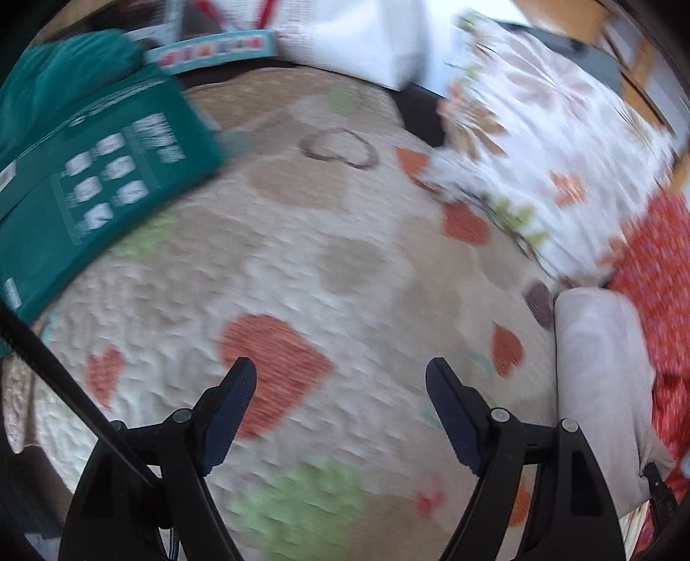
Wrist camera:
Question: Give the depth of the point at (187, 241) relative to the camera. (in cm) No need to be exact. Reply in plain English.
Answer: I'd say 20 cm.

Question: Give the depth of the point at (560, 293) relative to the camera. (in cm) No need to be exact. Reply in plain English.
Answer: I'd say 32 cm.

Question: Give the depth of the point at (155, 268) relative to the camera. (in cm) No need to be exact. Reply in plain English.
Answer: I'd say 18 cm.

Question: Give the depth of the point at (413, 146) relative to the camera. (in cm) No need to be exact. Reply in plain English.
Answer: I'd say 41 cm.

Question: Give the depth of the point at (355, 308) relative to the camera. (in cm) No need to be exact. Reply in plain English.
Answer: I'd say 22 cm.

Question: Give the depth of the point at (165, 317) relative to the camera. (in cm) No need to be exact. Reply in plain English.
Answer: I'd say 17 cm.

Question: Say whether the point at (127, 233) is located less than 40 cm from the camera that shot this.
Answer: Yes

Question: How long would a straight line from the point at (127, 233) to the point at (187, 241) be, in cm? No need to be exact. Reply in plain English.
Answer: It's about 7 cm.

